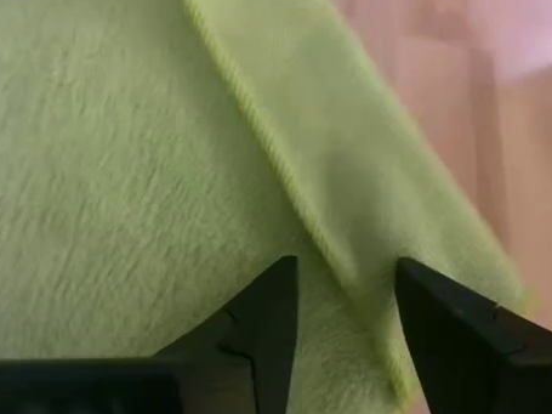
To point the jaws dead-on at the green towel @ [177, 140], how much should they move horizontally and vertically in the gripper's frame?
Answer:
53mm to the left; 33mm up
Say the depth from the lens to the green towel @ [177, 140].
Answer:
roughly 116mm
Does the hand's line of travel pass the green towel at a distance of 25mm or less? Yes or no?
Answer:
no
